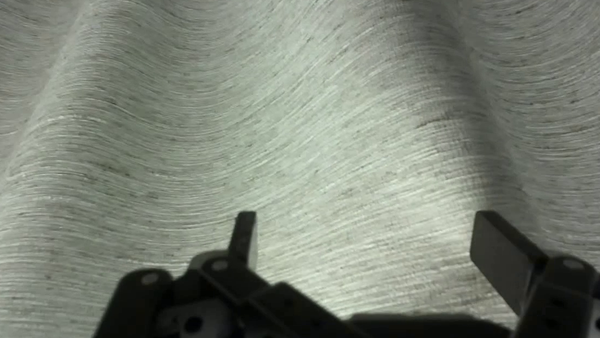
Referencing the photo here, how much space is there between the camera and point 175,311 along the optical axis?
0.353ft

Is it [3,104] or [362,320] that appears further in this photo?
[3,104]

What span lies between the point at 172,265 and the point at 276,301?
0.657 ft

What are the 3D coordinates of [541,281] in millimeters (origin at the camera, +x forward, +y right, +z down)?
(103, 61, 29)

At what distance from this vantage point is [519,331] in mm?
81

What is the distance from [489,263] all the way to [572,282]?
0.132 ft

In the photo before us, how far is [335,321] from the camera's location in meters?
0.086

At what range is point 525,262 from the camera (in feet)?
0.418

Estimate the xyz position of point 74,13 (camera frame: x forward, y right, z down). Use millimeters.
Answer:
(481, -275, -189)

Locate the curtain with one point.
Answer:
(316, 113)

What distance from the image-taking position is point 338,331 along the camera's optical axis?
0.082 metres

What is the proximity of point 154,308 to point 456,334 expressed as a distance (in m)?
0.071

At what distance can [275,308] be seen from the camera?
0.089 metres

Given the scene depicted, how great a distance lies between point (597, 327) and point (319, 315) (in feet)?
0.282

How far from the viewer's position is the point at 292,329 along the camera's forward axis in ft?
0.272

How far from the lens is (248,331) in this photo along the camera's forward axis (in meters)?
0.094
